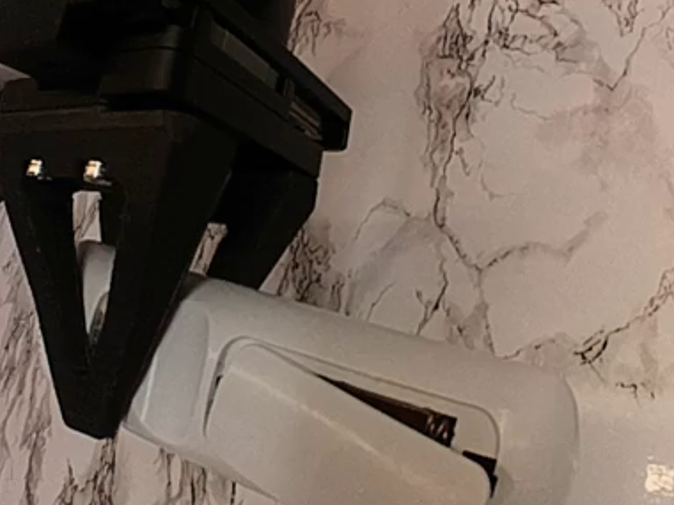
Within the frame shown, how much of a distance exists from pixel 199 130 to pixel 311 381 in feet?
0.177

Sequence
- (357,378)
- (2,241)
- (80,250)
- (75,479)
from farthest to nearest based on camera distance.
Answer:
1. (2,241)
2. (75,479)
3. (80,250)
4. (357,378)

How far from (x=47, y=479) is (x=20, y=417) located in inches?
2.66

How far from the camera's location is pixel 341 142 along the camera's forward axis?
0.182 metres

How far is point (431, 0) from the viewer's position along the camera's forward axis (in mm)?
318

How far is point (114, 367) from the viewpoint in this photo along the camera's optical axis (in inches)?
5.00

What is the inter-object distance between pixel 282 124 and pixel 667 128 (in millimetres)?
165

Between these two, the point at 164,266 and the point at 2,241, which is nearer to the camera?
the point at 164,266

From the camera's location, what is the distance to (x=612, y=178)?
221mm

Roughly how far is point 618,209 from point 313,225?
14.9 centimetres

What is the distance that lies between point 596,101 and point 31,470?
41.4 cm

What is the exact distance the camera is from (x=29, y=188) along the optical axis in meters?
0.132

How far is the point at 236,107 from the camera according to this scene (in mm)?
123

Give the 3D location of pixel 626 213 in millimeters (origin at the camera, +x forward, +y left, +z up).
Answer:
(212, -112, 15)

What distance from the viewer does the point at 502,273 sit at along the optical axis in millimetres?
234

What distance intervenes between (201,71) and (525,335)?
0.526 ft

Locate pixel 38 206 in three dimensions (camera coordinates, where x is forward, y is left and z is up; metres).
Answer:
(0.134, 0.073, 0.011)

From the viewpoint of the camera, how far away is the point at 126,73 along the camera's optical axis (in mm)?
108

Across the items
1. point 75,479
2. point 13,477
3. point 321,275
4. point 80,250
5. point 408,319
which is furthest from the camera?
point 13,477

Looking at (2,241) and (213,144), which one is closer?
(213,144)

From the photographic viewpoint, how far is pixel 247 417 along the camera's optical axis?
0.121 metres

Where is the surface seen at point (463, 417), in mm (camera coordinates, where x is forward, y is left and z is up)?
(107, -23, -31)

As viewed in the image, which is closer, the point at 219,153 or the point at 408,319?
the point at 219,153
